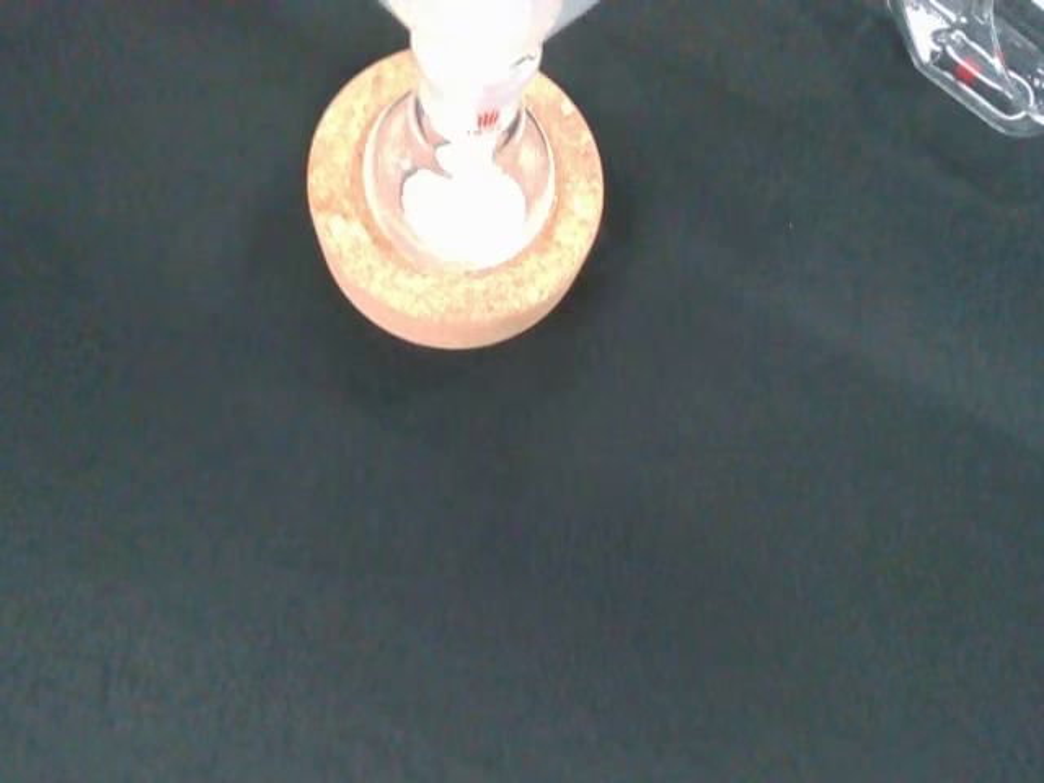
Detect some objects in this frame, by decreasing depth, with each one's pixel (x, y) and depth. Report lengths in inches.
1. clear plastic container: [987, 54], 12.2 in
2. round cork stand: [416, 304], 10.3 in
3. clear glass flask: [459, 176], 9.8 in

